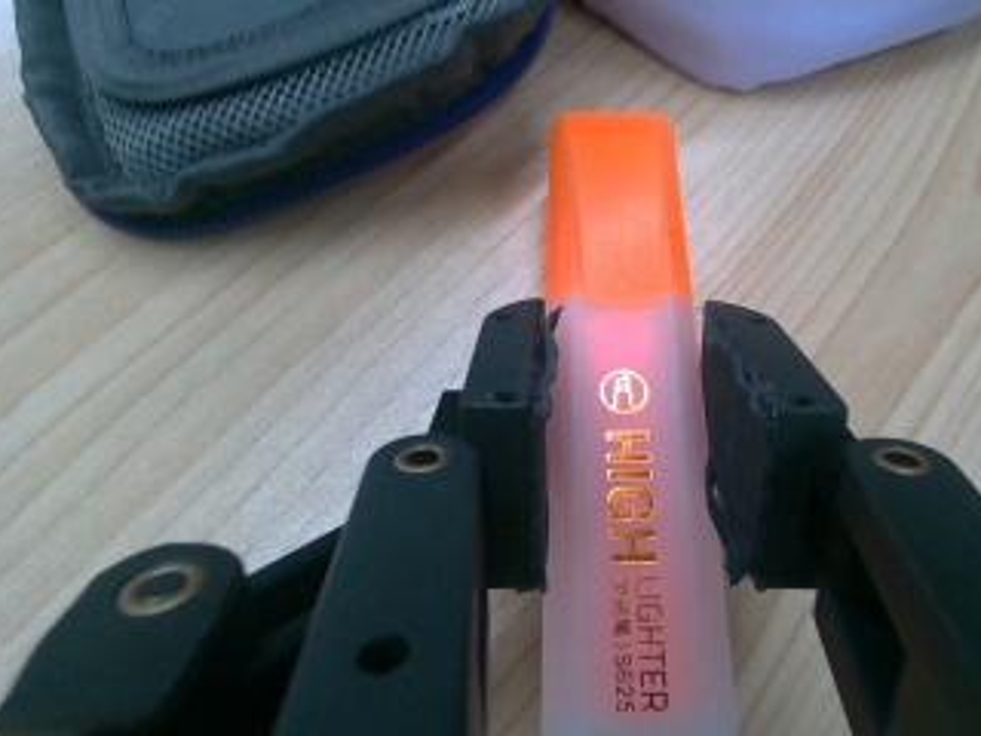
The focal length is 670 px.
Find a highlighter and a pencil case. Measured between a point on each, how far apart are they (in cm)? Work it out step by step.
Highlighter: at (633, 602), depth ≈ 8.4 cm
Pencil case: at (216, 105), depth ≈ 11.7 cm
Offset across the image ≈ 10.5 cm
Depth offset = 11.7 - 8.4 = 3.3 cm
Distance = √(offset across the image² + depth offset²) = √(10.5² + 3.3²) = 11.0 cm
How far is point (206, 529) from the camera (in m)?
0.106
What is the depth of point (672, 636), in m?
0.083
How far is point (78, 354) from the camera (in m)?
0.116
